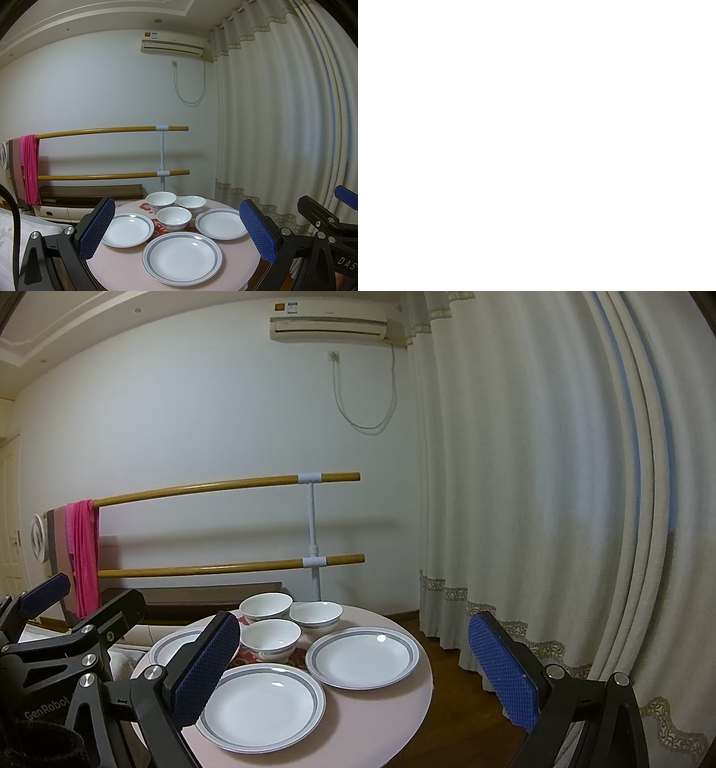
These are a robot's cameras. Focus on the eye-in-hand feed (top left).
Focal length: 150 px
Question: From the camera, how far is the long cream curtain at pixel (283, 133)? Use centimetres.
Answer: 79.6 cm

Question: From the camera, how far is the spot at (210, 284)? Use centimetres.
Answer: 20.5 cm

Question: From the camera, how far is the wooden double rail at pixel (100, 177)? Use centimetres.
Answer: 121.4 cm

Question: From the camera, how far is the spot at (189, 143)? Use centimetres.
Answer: 175.6 cm

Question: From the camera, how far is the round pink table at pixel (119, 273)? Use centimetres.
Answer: 22.7 cm

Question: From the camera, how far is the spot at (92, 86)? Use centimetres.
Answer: 138.9 cm

